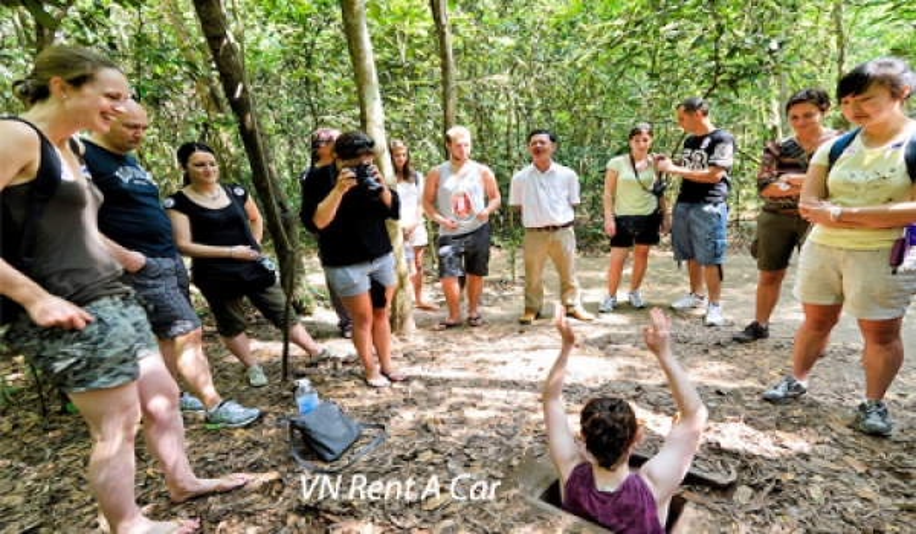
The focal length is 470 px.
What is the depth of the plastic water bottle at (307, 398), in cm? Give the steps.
Endpoints: (300, 378), (311, 411)
Physical size ≈ 21.1 cm
Size in pixels = √((311 − 300)² + (411 − 378)²) = 35 px
Distance from the camera = focal length × physical size ÷ size in pixels = 470 × 21.1 ÷ 35 = 283.3 cm
